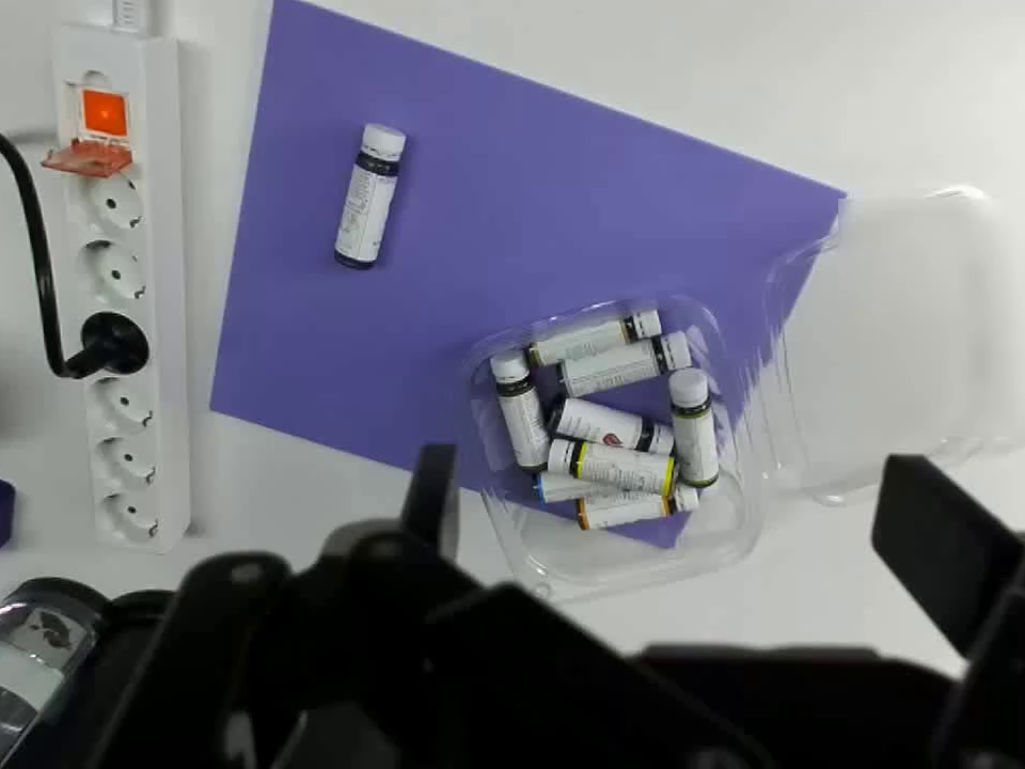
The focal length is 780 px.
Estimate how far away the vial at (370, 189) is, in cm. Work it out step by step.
True size ≈ 8.1 cm
Opposite edges: (351, 267), (387, 126)
Size in pixels = √((387 − 351)² + (267 − 126)²) = 146 px
Depth = focal length × true size ÷ size in pixels = 780 × 8.1 ÷ 146 = 43.3 cm
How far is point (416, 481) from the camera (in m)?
0.140
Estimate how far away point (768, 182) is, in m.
0.440
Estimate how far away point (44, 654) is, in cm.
55.3
